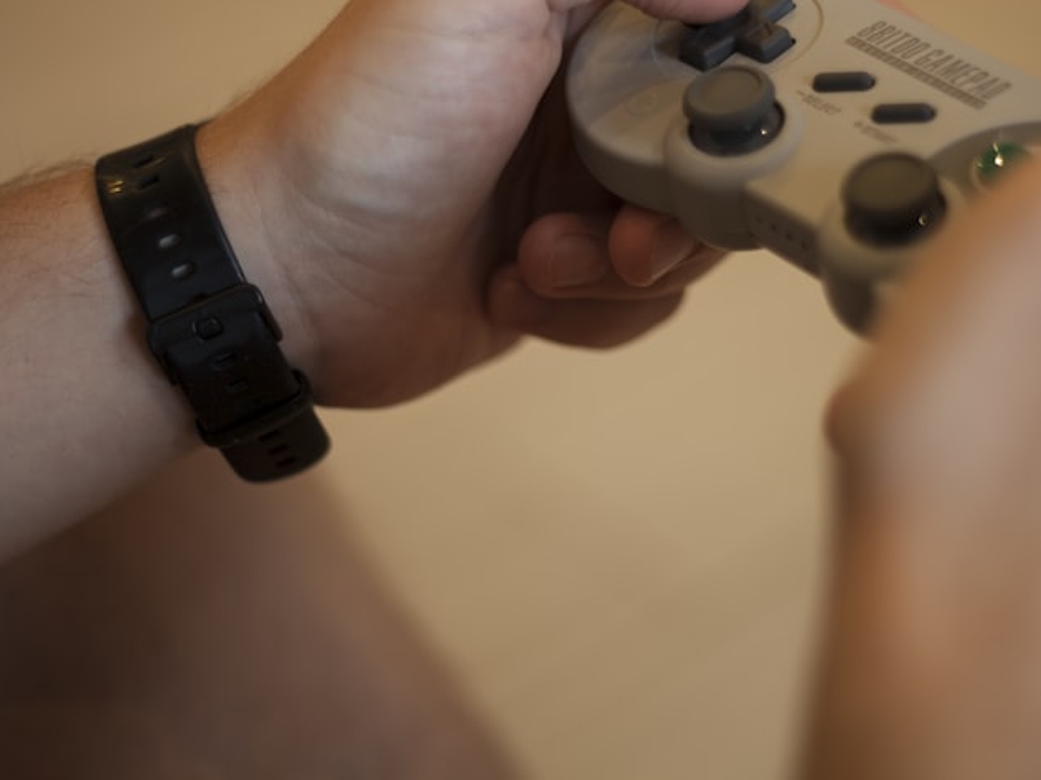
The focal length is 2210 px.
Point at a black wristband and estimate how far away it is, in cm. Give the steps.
Position in the image: (205, 310)
Opposite edges: (129, 149), (284, 475)
Size in the image = sqrt((284 - 129)^2 + (475 - 149)^2) = 361 px
Real size ≈ 7.2 cm
Depth = focal length * real size / size in the image = 2210 * 7.2 / 361 = 44.1 cm
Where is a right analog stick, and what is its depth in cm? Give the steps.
Position in the image: (893, 198)
Opposite edges: (845, 208), (941, 190)
Size in the image = sqrt((941 - 845)^2 + (208 - 190)^2) = 98 px
Real size ≈ 1.7 cm
Depth = focal length * real size / size in the image = 2210 * 1.7 / 98 = 38.3 cm
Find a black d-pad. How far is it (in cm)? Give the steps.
Position in the image: (741, 32)
Opposite edges: (680, 60), (792, 10)
Size in the image = sqrt((792 - 680)^2 + (60 - 10)^2) = 123 px
Real size ≈ 2.5 cm
Depth = focal length * real size / size in the image = 2210 * 2.5 / 123 = 44.9 cm
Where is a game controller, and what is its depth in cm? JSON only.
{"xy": [804, 124], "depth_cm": 42.2}
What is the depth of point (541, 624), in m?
0.55
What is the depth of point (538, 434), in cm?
58.2
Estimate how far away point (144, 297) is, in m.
0.43
